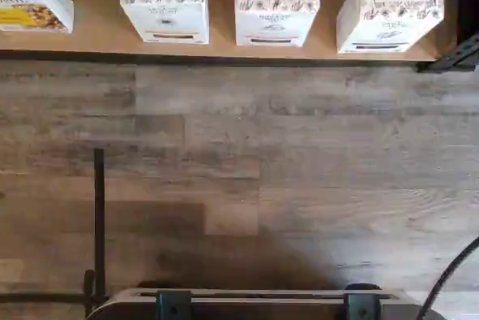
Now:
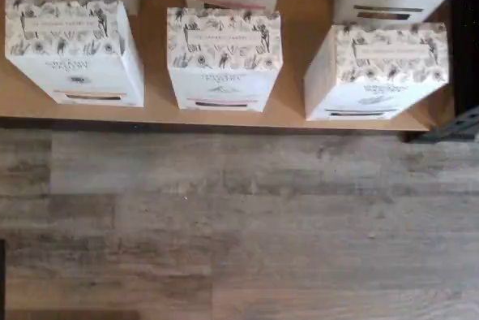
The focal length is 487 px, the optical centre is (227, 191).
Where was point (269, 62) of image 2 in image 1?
[310, 5]
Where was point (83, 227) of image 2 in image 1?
[161, 140]
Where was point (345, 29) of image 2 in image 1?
out of view
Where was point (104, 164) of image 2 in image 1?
[176, 91]
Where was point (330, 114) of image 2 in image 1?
[356, 47]
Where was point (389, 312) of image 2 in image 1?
[398, 207]
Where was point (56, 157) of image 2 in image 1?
[139, 85]
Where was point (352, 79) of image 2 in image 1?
[371, 17]
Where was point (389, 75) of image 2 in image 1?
[399, 14]
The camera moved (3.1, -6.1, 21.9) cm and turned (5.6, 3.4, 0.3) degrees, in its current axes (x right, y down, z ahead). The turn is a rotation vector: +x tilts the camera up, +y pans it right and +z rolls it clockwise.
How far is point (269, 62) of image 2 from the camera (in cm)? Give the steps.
In image 1: (310, 5)
Lens distortion: small
Corrected for the turn = (310, 5) rotated by (-5.6, -3.4, -0.3) degrees = (278, 59)
Parallax in x = 278 - 269 = 9 px, too small to triangulate
Depth by eye ≈ 51.7 cm
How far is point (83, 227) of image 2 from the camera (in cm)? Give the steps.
In image 1: (161, 140)
Lens distortion: small
Corrected for the turn = (161, 140) rotated by (-5.6, -3.4, -0.3) degrees = (132, 188)
Parallax in x = 132 - 83 = 49 px
Pixels from centre = 132 - 227 = -95 px
Depth = (focal length * move right - pixels from centre * move ahead) / parallax = (487 * 3.1 - (-95) * 21.9) / 49 = (1509.7 - (-2080.5)) / 49 = 3590.2 / 49 = 73.3 cm
